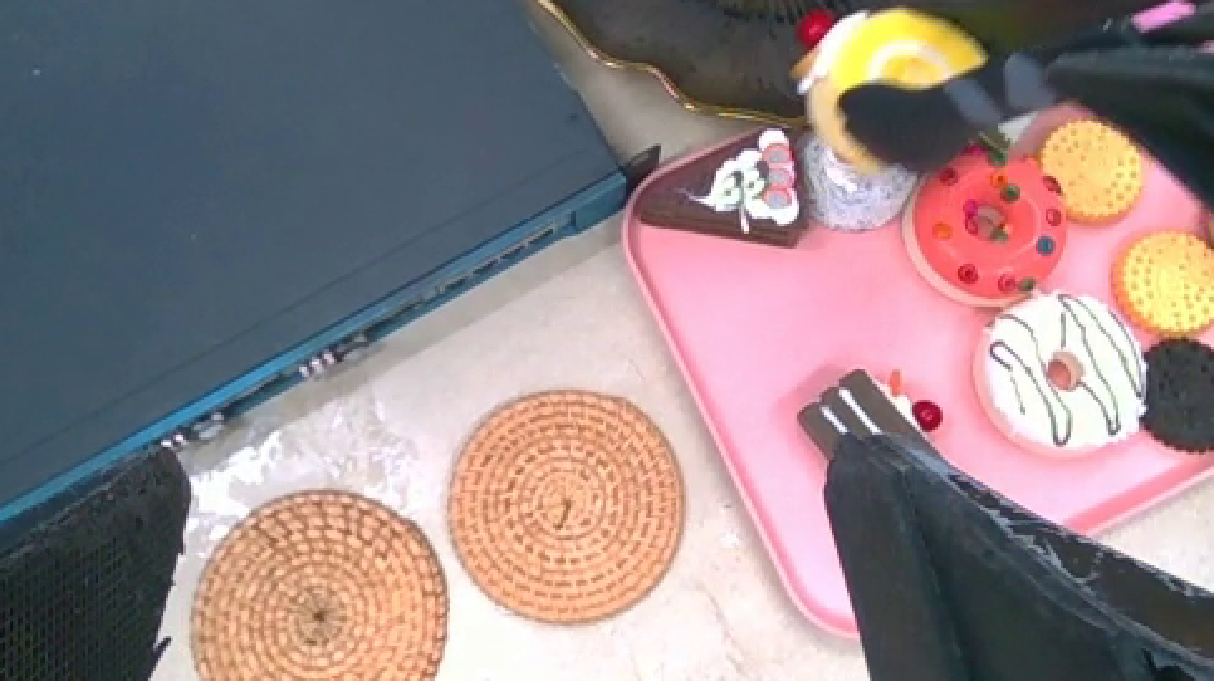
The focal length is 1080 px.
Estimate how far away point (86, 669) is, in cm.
11.5
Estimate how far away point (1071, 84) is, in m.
0.305
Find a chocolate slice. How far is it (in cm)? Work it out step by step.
Position in the image: (732, 197)
Endpoints: (719, 234), (734, 142)
Size in the image = √((734 − 719)² + (234 − 142)²) = 93 px
True size ≈ 4.2 cm
Distance = focal length × true size / size in the image = 1080 × 4.2 / 93 = 48.8 cm
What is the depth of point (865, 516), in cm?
13.3
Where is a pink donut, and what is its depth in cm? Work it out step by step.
Position in the image: (984, 227)
Endpoints: (933, 284), (1041, 176)
Size in the image = √((1041 − 933)² + (284 − 176)²) = 153 px
True size ≈ 6.6 cm
Distance = focal length × true size / size in the image = 1080 × 6.6 / 153 = 46.6 cm
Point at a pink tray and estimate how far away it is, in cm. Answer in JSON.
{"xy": [798, 315], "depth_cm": 48.2}
